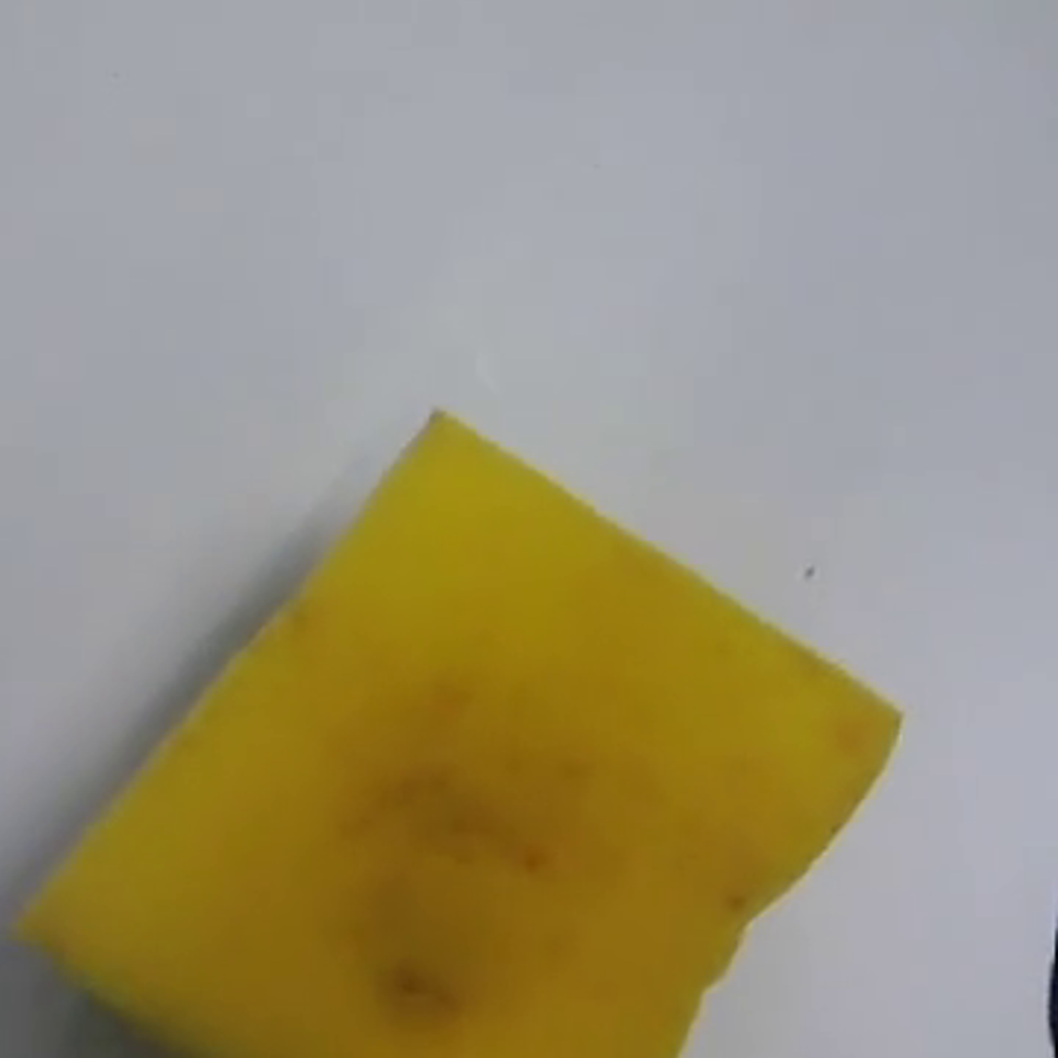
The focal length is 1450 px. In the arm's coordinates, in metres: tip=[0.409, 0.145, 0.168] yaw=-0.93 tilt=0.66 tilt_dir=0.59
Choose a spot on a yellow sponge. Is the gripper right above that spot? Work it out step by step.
Yellow sponge: pixel (430, 886)
Where the gripper would land: (421, 1003)
Gap right in the picture ~ 0.002 m
Gap up in the picture ~ 0.020 m
Picture right, in the arm's axes = (cos(yaw), sin(yaw)) = (cos(-0.93), sin(-0.93)) = (0.598, -0.802)
Picture up, in the arm's axes = (-sin(yaw), cos(yaw)) = (0.802, 0.598)
Move = gap right * picture right + gap up * picture up = 0.002 * (0.598, -0.802) + 0.020 * (0.802, 0.598) = (0.017, 0.010) m
New position = tip + move = (0.409, 0.145) + (0.017, 0.010) = (0.426, 0.155) m
Distance to move = sqrt(0.017**2 + 0.010**2) = 0.01972 m
Lined up (within 0.02 m)? 0.01972 < 0.02, so yes
